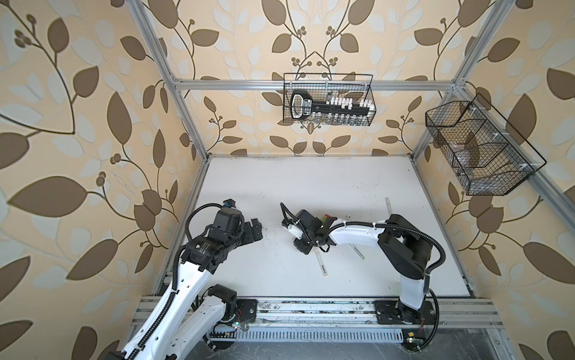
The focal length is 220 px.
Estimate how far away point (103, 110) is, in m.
0.647
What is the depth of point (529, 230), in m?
0.649
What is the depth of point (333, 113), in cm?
88.3
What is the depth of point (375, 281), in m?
0.821
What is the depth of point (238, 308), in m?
0.752
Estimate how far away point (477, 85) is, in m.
0.853
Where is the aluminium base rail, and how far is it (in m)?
(268, 311), 0.762 m
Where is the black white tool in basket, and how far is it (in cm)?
(302, 106), 86.5 cm
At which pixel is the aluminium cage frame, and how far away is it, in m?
(498, 134), 0.709 m
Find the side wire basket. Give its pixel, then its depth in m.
(488, 155), 0.743 m
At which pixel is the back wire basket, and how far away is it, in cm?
(346, 99), 83.1 cm
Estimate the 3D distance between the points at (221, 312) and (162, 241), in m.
0.447
